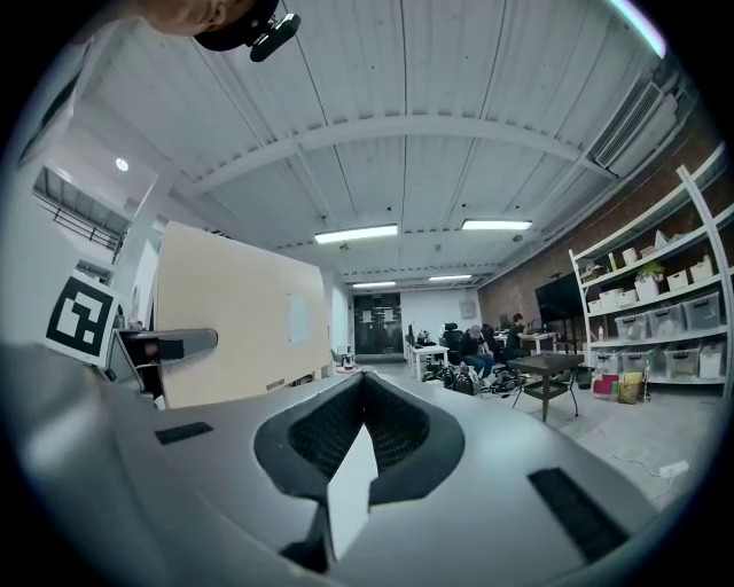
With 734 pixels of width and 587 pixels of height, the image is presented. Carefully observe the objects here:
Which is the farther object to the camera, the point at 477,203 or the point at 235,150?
the point at 477,203

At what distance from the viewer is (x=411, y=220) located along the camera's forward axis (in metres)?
2.61

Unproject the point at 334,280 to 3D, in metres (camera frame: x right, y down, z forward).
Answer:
(-0.826, -0.269, 4.279)

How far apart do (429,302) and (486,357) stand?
2.36 meters

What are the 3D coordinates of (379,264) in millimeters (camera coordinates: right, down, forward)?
(296, -669, 4263)

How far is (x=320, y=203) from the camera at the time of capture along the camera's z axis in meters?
2.19

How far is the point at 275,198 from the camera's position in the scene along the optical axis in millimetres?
2010

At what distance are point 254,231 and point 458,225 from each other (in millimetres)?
3552

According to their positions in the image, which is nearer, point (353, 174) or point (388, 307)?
point (353, 174)

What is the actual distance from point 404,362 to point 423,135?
4.71 m

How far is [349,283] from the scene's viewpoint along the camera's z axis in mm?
4921

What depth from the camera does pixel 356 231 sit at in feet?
7.29

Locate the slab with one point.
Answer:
[235,321]

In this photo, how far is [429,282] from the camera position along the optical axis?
476.4 centimetres

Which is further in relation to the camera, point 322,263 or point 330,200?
point 322,263

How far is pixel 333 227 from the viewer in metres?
2.74

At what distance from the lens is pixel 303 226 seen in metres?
2.66

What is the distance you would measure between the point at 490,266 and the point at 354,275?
12.819 ft
